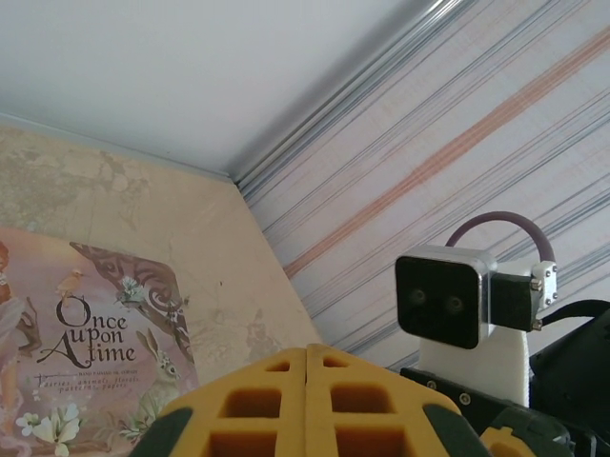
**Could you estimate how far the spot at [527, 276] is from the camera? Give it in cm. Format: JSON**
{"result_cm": 15.9}

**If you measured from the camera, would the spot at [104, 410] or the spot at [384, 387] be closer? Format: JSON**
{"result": "spot at [384, 387]"}

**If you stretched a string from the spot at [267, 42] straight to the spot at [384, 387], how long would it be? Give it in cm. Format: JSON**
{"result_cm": 71.1}

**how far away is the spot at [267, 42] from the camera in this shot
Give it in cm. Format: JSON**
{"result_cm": 67.5}

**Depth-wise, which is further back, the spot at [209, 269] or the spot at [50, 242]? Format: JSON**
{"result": "spot at [209, 269]"}

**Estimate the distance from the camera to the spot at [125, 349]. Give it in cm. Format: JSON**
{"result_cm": 30.7}

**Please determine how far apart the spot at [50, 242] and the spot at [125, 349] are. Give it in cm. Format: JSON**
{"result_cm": 11.1}

